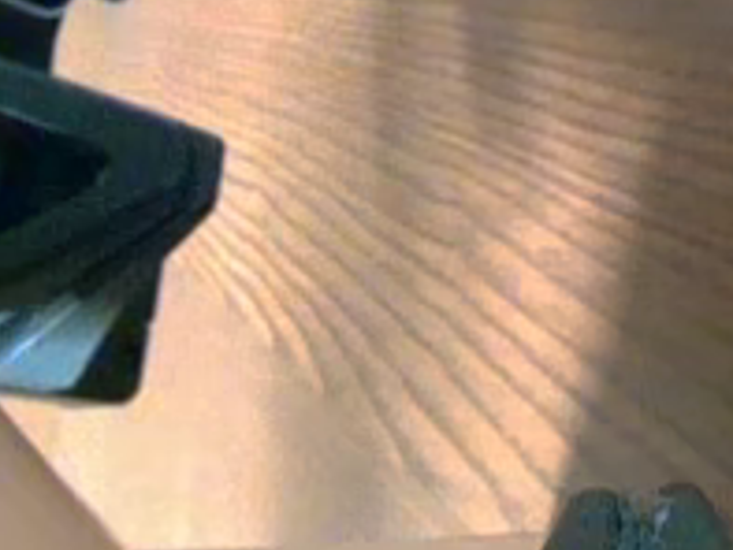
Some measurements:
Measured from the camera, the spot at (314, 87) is 483 millimetres away.
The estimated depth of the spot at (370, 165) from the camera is 422 millimetres.
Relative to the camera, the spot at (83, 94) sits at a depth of 245 millimetres.
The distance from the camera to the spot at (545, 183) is 308 millimetres.
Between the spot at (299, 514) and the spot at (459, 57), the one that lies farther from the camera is the spot at (299, 514).
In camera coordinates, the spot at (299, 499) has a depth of 465 millimetres.
